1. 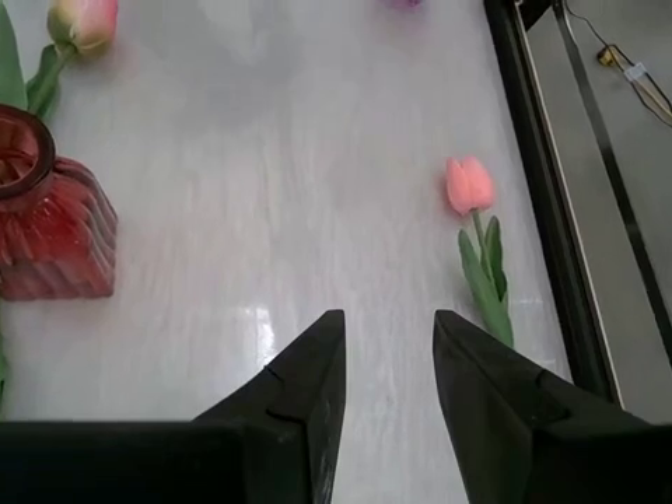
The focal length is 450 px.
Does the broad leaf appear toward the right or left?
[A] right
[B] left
[B]
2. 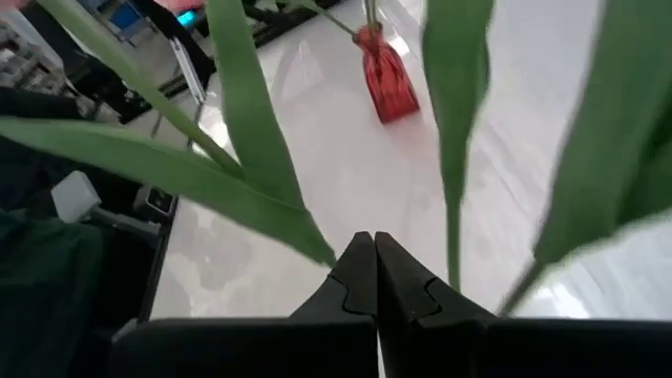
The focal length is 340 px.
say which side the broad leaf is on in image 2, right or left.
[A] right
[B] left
[B]
